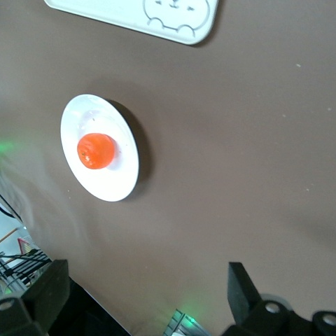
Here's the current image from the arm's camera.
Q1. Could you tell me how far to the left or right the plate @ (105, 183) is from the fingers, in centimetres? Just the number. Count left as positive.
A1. +12.3

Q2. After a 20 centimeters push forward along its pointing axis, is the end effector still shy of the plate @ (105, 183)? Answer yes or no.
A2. Yes

